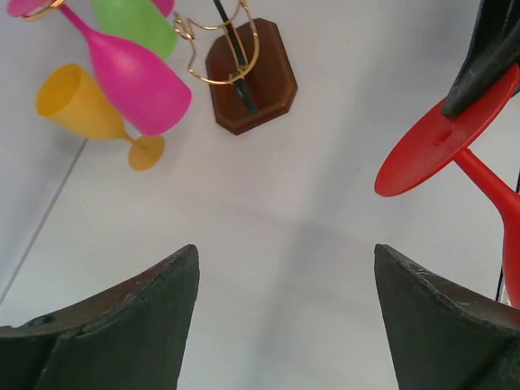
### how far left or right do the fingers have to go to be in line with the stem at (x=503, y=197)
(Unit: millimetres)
98 mm right

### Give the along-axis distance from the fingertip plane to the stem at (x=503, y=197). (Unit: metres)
about 0.023 m

